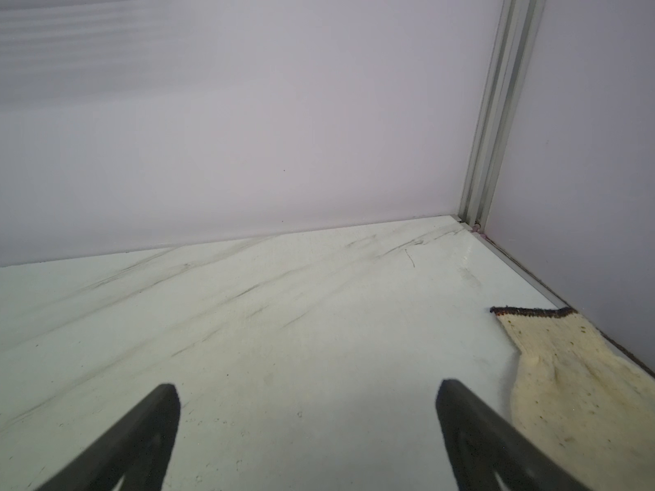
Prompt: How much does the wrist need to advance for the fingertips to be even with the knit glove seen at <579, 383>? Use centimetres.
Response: Approximately 7.5 cm.

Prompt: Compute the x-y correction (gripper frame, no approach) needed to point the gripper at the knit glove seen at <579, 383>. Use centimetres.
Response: Move the gripper 20.0 cm to the right and 8.9 cm down.

